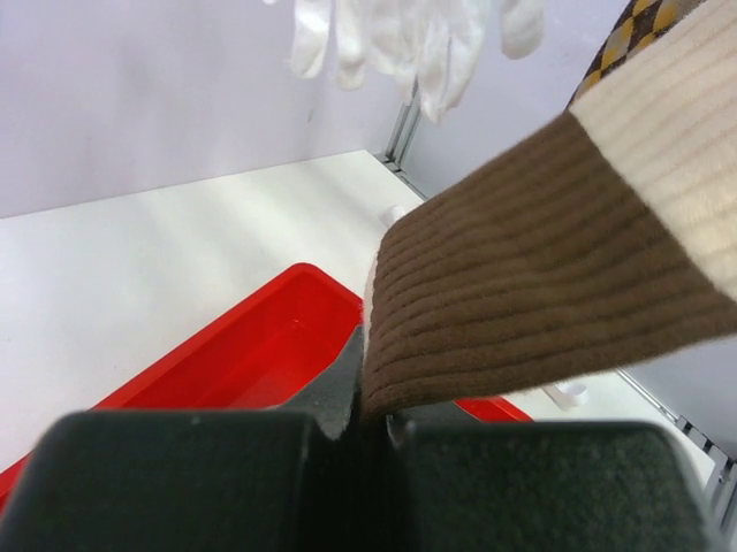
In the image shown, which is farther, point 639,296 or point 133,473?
point 639,296

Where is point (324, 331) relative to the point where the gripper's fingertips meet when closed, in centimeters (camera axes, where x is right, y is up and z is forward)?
(-5.4, -4.1, 34.8)

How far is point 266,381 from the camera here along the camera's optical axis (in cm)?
45.1

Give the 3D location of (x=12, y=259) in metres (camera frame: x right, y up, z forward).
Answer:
(-0.376, 0.019, 0.462)

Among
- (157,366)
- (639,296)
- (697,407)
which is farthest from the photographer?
(697,407)

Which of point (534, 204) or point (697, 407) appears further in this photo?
point (697, 407)

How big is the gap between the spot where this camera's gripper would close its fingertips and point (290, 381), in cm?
33.3

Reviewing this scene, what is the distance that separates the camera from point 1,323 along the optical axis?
0.415 m

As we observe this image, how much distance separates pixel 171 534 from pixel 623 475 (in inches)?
1.25

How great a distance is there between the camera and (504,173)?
0.292 ft

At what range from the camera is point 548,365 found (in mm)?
68

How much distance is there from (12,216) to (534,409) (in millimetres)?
634

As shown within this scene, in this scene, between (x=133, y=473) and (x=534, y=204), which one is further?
(x=534, y=204)

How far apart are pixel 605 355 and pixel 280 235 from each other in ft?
1.866

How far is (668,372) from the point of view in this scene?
2.070 ft

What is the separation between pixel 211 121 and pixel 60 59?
17.6cm

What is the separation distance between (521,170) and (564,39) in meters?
0.649

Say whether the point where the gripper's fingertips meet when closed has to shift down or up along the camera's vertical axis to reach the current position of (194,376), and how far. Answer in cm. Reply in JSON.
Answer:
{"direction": "down", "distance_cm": 6.7}

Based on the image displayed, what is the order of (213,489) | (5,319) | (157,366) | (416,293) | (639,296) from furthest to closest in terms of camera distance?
(5,319) > (157,366) > (416,293) > (639,296) > (213,489)

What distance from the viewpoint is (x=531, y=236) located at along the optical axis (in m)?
0.080

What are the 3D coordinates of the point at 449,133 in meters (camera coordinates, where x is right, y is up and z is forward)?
(0.131, 0.253, 0.793)

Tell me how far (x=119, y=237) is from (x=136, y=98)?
0.520 feet

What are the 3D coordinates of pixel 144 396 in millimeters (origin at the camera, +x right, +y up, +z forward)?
(-176, -91, 342)

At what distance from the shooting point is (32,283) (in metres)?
0.451

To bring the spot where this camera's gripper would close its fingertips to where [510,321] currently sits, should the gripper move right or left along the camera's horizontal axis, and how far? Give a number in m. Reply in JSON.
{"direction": "right", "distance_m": 0.024}

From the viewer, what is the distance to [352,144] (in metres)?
0.797

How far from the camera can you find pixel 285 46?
57.3cm
